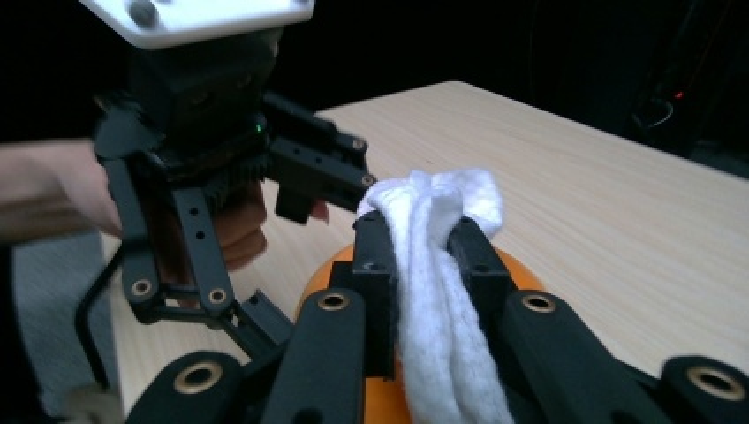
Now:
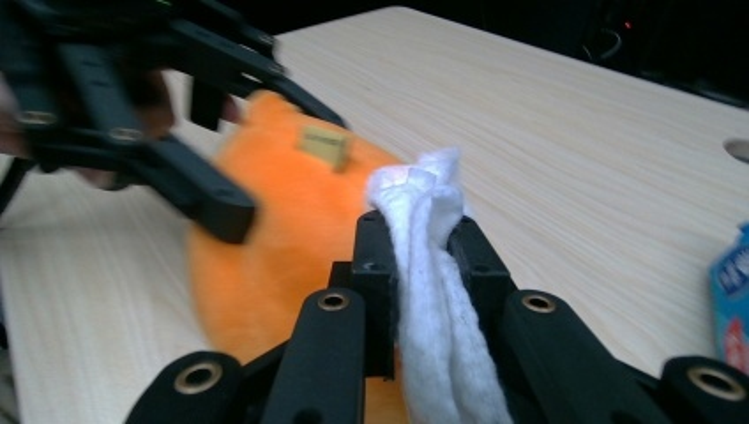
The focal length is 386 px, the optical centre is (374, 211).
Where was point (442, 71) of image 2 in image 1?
[501, 148]
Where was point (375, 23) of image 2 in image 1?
[434, 97]
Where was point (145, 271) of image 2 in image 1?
hidden
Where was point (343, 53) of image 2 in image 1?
[406, 126]
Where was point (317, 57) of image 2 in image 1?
[382, 128]
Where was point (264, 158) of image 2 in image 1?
hidden
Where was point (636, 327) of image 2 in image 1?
out of view
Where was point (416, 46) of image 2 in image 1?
[474, 122]
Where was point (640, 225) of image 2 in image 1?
[714, 325]
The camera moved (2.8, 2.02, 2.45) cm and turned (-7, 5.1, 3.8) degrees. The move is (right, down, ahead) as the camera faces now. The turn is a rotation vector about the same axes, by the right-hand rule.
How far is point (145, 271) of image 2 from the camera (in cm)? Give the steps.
Same point in image 1: hidden, so can't triangulate
Depth ≈ 24.1 cm
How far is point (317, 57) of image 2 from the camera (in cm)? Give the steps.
Same point in image 1: (382, 128)
Lens distortion: small
Corrected for the turn = (382, 128) rotated by (7, -5.1, -3.8) degrees = (340, 78)
Shift in x = 340 − 317 = 23 px
Pixels from centre = 340 − 374 = -34 px
Depth = (focal length × move right − pixels from centre × move ahead) / shift = (386 × 2.8 − (-34) × 2.45) / 23 = (1080.8 − (-83.3)) / 23 = 1164.1 / 23 = 50.6 cm
